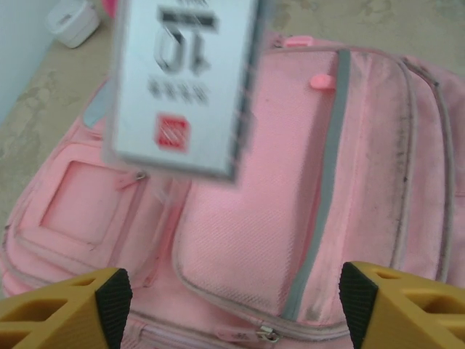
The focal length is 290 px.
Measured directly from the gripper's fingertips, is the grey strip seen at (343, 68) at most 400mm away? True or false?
true
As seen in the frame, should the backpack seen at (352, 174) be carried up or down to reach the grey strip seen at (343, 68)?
up
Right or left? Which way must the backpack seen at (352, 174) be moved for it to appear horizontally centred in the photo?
left
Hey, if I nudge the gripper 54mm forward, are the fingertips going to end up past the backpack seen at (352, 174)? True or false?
false
